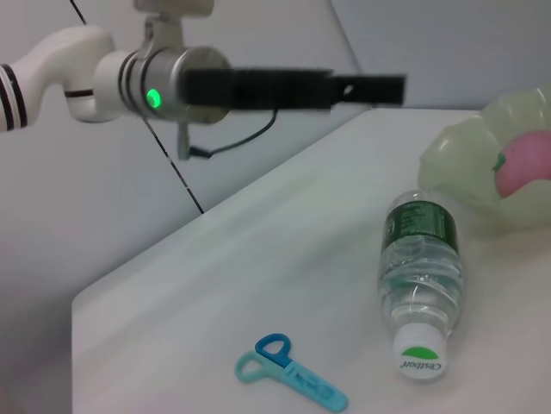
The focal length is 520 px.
Reading the scene right to left like a line of text, which comes first, the scissors or the bottle at <419, 285>?
the bottle
Which side edge of the image does the scissors manage to be nearer to than the bottle at <419, 285>, right or left?
left
